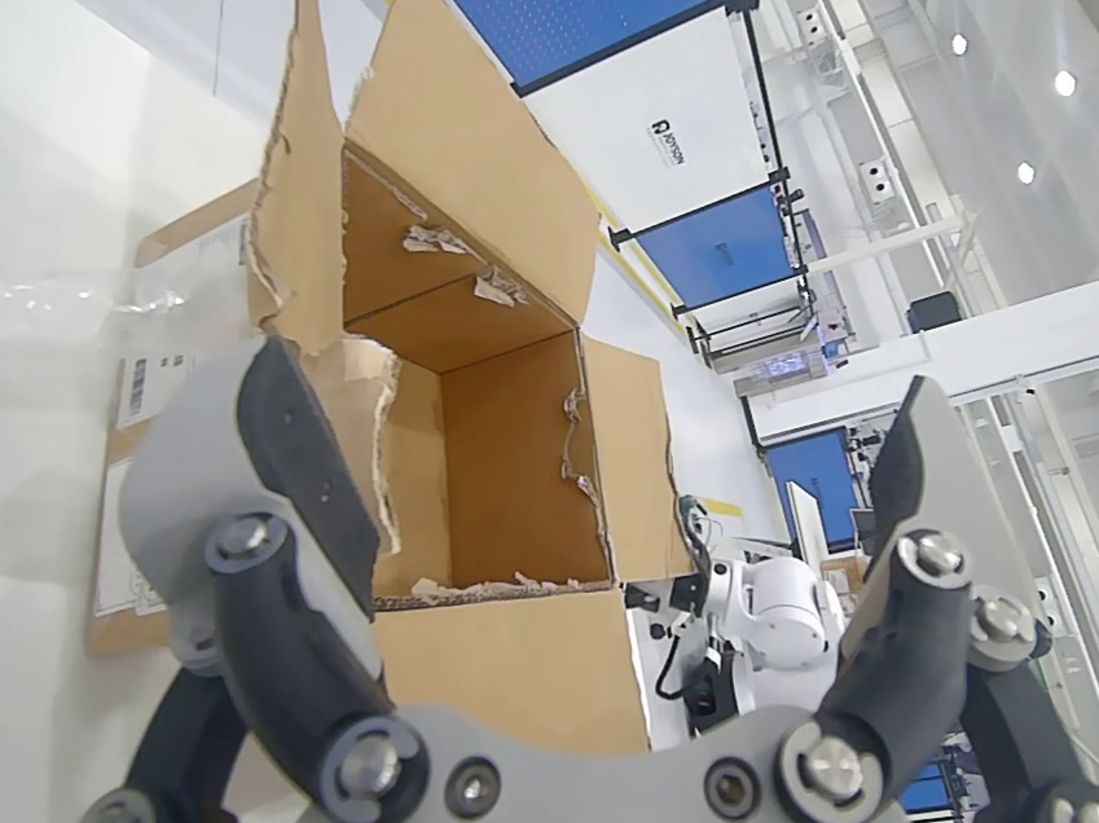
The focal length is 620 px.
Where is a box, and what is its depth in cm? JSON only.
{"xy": [420, 251], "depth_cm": 43.1}
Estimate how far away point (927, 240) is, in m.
7.316
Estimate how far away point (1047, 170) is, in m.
7.050
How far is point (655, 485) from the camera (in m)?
0.598
